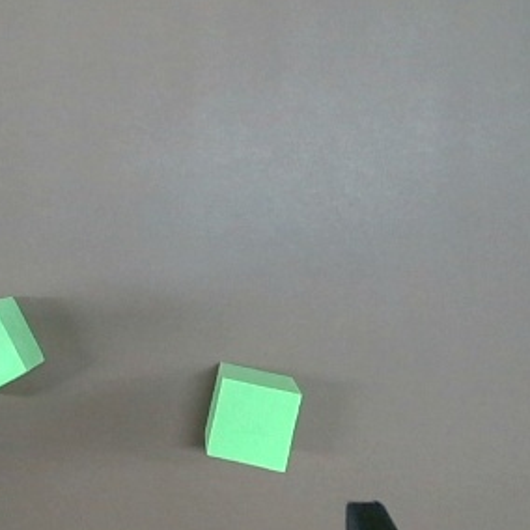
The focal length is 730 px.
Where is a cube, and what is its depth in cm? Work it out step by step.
Position in the image: (256, 405)
Edges: (212, 408), (294, 426)
Size in the image = √((294 − 212)² + (426 − 408)²) = 84 px
True size ≈ 6.2 cm
Depth = focal length × true size / size in the image = 730 × 6.2 / 84 = 53.9 cm
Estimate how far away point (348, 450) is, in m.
0.59
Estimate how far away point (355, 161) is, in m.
0.58
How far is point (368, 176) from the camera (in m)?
0.58
